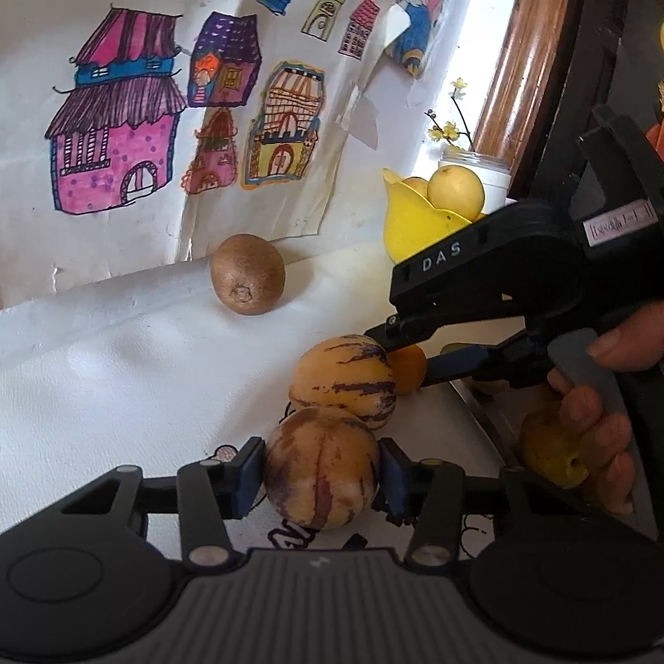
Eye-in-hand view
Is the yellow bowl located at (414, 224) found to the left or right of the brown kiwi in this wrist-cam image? right
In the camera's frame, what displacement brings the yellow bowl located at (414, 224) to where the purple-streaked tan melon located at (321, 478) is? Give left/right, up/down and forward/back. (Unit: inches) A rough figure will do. left 4, then down 7, then back 9
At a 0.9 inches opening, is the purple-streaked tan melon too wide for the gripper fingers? Yep
